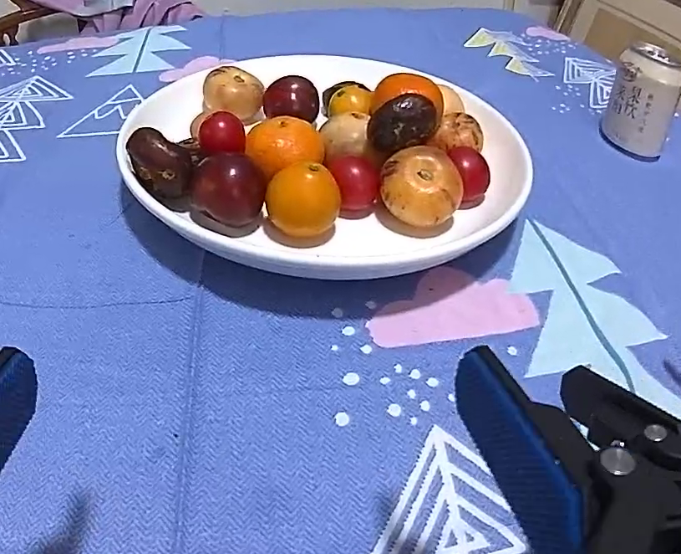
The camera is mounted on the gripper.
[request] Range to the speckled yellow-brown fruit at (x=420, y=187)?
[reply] Roughly 26.0 cm.
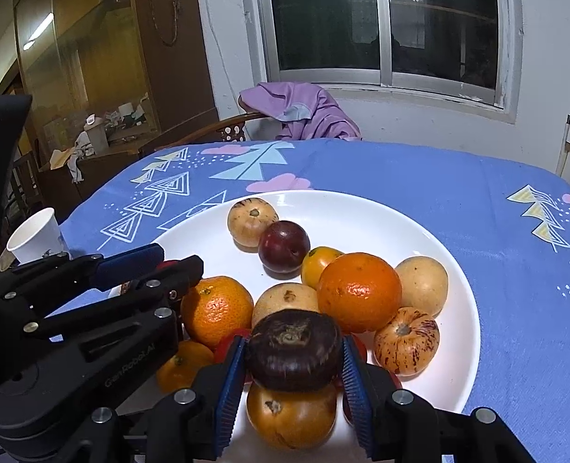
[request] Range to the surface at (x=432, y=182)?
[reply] Roughly 32.8 cm.
